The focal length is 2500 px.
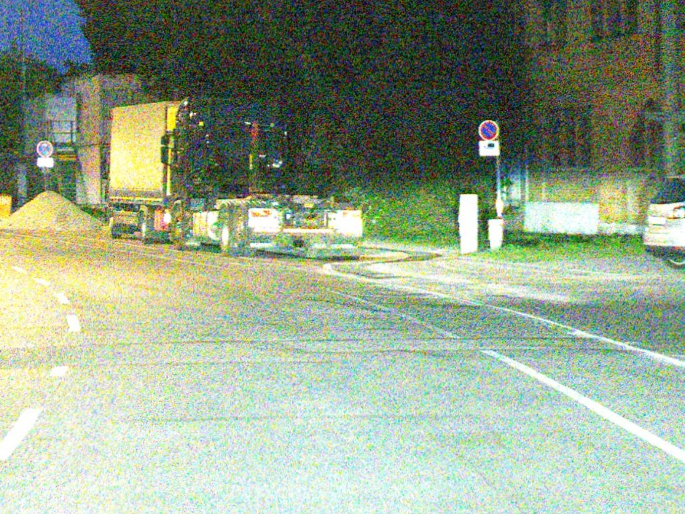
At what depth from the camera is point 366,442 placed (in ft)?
48.2

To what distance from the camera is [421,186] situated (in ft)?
212

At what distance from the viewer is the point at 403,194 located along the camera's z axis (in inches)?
2578

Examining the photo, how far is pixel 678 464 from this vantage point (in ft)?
45.1

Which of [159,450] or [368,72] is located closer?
[159,450]

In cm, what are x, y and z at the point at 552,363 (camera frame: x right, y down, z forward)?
(179, 90, 2130)

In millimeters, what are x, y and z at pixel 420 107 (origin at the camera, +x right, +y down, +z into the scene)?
(1990, -3798, 63827)

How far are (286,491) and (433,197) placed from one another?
54.3m

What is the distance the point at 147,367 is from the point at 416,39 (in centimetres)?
4610

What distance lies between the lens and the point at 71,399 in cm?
1780

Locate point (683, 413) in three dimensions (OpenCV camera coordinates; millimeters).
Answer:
(2304, 1054, 16869)

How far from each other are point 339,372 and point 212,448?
5811 millimetres

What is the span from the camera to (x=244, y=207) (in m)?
56.6

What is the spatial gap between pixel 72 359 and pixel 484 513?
10.9 meters

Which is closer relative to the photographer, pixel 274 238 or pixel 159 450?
pixel 159 450

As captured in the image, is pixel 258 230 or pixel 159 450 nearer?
pixel 159 450

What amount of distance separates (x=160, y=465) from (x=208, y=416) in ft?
10.1

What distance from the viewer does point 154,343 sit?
2427cm

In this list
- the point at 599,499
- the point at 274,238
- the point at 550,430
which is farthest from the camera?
the point at 274,238

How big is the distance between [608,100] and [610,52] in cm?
128

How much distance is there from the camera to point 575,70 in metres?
62.5

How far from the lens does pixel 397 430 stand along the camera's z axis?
15.5 m

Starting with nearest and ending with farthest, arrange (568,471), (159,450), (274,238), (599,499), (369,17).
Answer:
(599,499) < (568,471) < (159,450) < (274,238) < (369,17)
